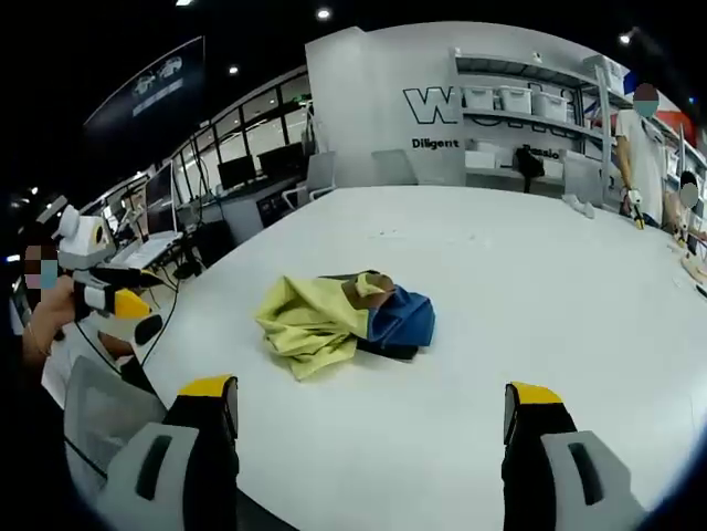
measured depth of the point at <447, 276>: 0.407 m.
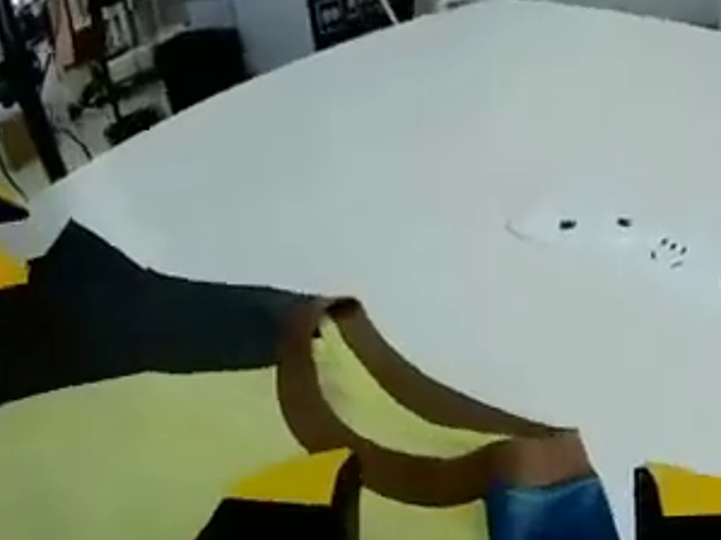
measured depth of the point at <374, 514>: 0.164 m.
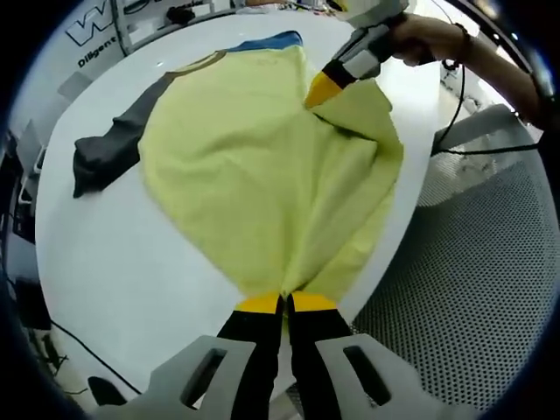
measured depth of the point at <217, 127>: 0.177 m.
